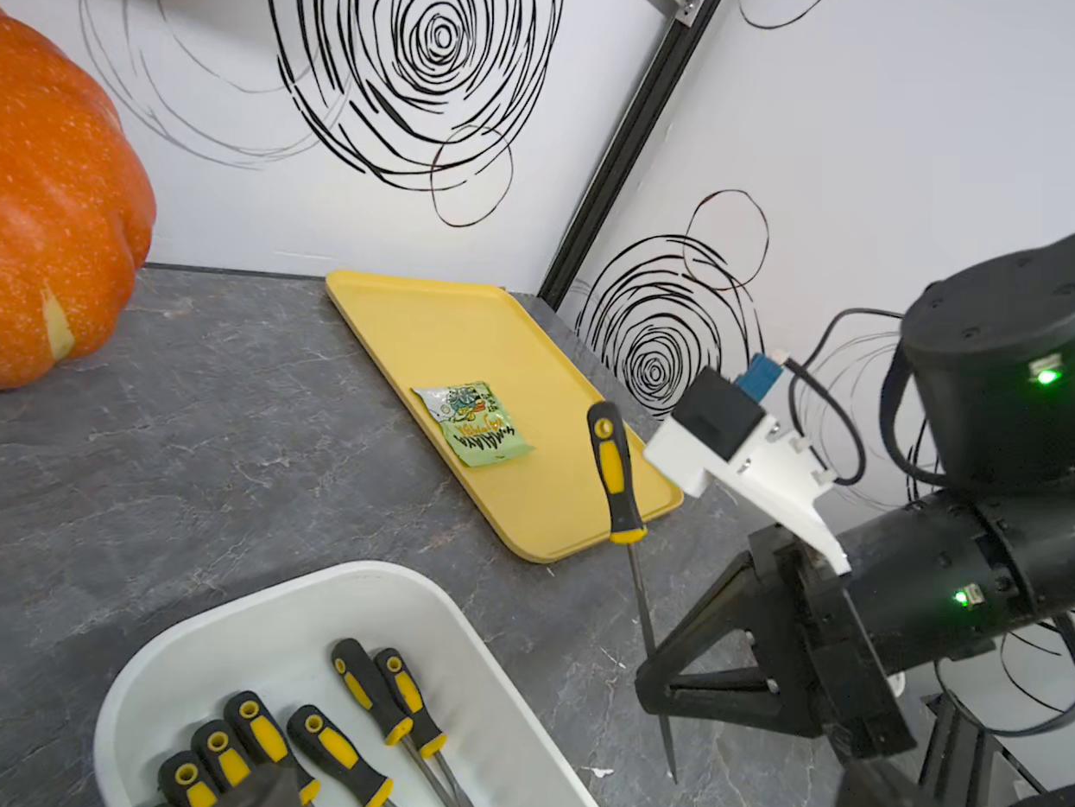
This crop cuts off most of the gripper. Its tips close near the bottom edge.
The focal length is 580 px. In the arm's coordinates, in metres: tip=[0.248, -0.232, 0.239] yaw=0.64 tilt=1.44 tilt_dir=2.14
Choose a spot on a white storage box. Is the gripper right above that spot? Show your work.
White storage box: pixel (259, 641)
Going straight down, the gripper lands: below the picture
Gap right in the picture: about -0.068 m
Gap up in the picture: about 0.140 m
Picture right, in the arm's axes = (cos(yaw), sin(yaw)) = (cos(0.64), sin(0.64)) = (0.802, 0.597)
Picture up, in the arm's axes = (-sin(yaw), cos(yaw)) = (-0.597, 0.802)
Move = gap right * picture right + gap up * picture up = -0.068 * (0.802, 0.597) + 0.140 * (-0.597, 0.802) = (-0.138, 0.072) m
Target = tip + move = (0.248, -0.232) + (-0.138, 0.072) = (0.110, -0.160) m
Length of the move = sqrt((-0.138)^2 + 0.072^2) = 0.156 m
Lined up (within 0.02 m)? 0.156 >= 0.02, so no
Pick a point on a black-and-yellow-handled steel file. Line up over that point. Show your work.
Black-and-yellow-handled steel file: pixel (311, 727)
Going straight down, the gripper lands: below the picture
Gap right in the picture: about -0.029 m
Gap up in the picture: about 0.119 m
Picture right, in the arm's axes = (cos(yaw), sin(yaw)) = (cos(0.64), sin(0.64)) = (0.802, 0.597)
Picture up, in the arm's axes = (-sin(yaw), cos(yaw)) = (-0.597, 0.802)
Move = gap right * picture right + gap up * picture up = -0.029 * (0.802, 0.597) + 0.119 * (-0.597, 0.802) = (-0.094, 0.078) m
Target = tip + move = (0.248, -0.232) + (-0.094, 0.078) = (0.154, -0.154) m
Length of the move = sqrt((-0.094)^2 + 0.078^2) = 0.122 m
Lined up before the move (within 0.02 m)? 0.122 >= 0.02, so no
